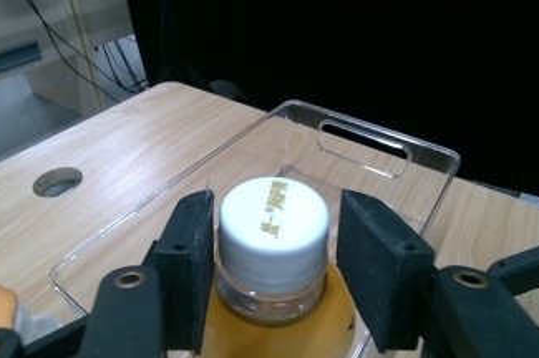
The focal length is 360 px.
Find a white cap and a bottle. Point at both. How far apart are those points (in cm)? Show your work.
White cap: at (274, 212), depth ≈ 9.0 cm
Bottle: at (281, 310), depth ≈ 9.0 cm
Difference across the image ≈ 2.5 cm
Depth difference = 9.0 - 9.0 = 0.0 cm
Total distance = sqrt(difference across the image^2 + depth difference^2) = sqrt(2.5^2 + 0.0^2) = 2.5 cm
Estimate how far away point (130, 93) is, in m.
1.734
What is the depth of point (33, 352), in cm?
6.1
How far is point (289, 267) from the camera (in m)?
0.084
